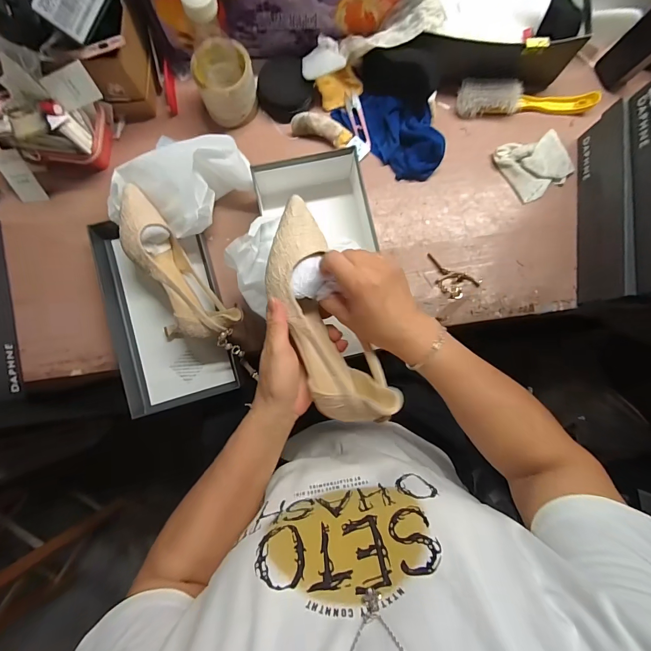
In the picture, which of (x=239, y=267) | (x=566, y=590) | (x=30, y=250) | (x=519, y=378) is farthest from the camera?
(x=519, y=378)

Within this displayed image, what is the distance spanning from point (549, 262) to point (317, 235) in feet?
1.40

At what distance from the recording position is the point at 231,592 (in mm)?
241

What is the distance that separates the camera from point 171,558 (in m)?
0.33

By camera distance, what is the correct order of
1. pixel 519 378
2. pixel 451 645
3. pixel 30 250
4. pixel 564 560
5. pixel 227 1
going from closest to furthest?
pixel 451 645, pixel 564 560, pixel 227 1, pixel 30 250, pixel 519 378

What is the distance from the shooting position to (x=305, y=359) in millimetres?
373

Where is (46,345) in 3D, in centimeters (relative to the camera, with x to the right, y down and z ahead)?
(-44.9, 3.2, 56.3)

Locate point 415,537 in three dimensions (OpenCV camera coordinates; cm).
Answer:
(6.6, 15.5, 25.6)

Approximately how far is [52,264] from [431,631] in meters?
0.71

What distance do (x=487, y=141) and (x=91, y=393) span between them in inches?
52.23

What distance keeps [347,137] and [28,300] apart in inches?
23.28

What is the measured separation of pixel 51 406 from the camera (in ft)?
3.37

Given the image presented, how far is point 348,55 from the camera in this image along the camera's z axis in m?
0.54

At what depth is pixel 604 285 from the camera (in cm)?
51.7

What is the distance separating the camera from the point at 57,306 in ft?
1.91

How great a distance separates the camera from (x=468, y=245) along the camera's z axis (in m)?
0.58

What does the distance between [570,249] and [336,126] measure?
1.443 feet

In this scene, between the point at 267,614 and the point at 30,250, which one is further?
the point at 30,250

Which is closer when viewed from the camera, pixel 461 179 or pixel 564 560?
pixel 564 560

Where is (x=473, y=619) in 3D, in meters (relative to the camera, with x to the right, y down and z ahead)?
(0.084, 0.168, 0.199)

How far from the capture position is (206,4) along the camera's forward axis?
1.382ft

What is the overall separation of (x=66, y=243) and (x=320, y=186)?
1.470 feet

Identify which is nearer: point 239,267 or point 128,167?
point 239,267
